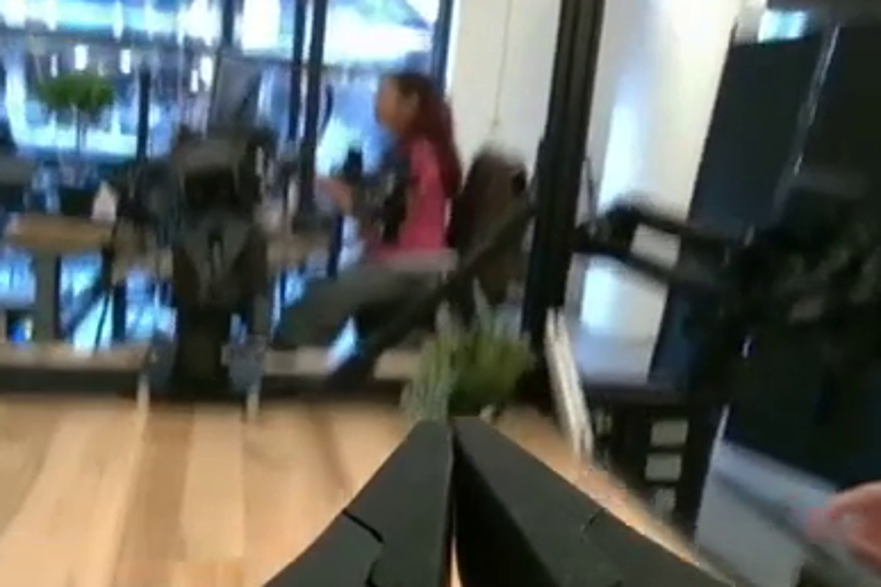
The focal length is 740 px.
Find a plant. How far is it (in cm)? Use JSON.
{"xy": [474, 362], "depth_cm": 70.9}
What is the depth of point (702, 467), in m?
0.884
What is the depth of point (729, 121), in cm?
318.7
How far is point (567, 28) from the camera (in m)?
0.746
